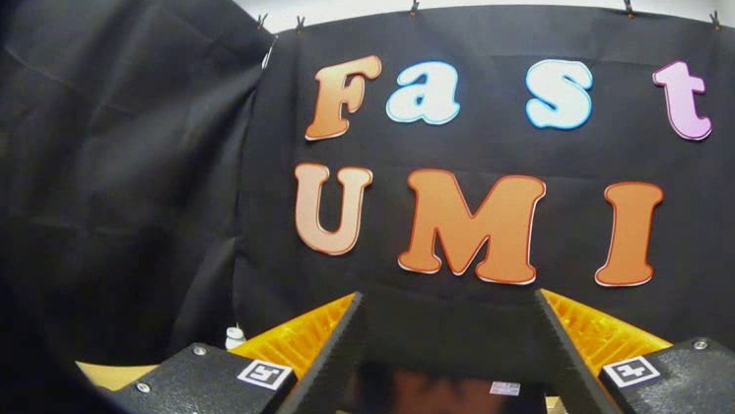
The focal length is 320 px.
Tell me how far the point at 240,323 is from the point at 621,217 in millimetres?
1219

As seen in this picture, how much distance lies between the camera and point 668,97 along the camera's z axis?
1.657ft

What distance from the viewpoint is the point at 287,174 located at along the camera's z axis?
1.006 metres

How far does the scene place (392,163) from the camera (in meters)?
0.839

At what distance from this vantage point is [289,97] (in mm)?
1072

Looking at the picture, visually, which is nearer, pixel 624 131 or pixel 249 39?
pixel 624 131

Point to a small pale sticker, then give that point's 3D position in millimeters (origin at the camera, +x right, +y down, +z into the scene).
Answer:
(504, 388), at (282, 520, 609)

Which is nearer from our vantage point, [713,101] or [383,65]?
[713,101]

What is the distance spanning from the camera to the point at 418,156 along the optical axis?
0.808 m

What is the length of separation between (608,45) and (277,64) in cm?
117.6

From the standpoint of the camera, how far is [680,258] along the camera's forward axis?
46.8cm

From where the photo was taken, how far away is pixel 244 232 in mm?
1063

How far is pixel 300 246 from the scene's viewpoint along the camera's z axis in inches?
37.32

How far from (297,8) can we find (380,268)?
7.570 feet

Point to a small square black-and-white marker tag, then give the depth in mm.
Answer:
[266,374], 82 mm

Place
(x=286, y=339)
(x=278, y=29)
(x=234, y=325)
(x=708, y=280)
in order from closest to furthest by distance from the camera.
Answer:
(x=286, y=339) < (x=708, y=280) < (x=234, y=325) < (x=278, y=29)

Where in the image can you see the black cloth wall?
[133, 190]

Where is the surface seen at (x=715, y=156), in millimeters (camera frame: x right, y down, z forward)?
(838, -105, 429)

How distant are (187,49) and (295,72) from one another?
43.6 cm

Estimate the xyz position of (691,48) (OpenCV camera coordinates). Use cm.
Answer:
(91.7, -51.0, 45.6)
